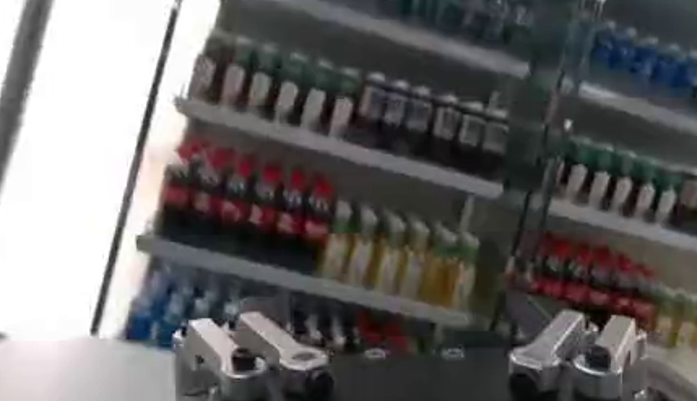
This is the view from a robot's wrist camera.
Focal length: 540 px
**Question:** Between point <351, 174> and point <148, 353>, which is further from where the shot was taken?
**Answer:** point <351, 174>

**Question:** Could you estimate how far point <322, 111> is from the camera? Roughly is fine.
**Answer:** about 1.4 m

**Question:** Please tell me the depth of point <411, 130> as seen from the camera. Roughly is fine.
**Answer:** about 1.5 m

**Question:** In this picture, how far from the camera is point <207, 239>? Roughly is fine.
**Answer:** about 1.4 m

**Question:** From this vantage point, how far off is point <389, 88>? Roughly is fine.
**Answer:** about 1.4 m

**Question:** Straight-line distance, point <207, 239> to point <411, 130>? Roughly is fine.
**Answer:** about 0.6 m

**Question:** Please determine how far apart point <389, 88> and point <351, 174> are. Roughly is fine.
**Answer:** about 0.4 m

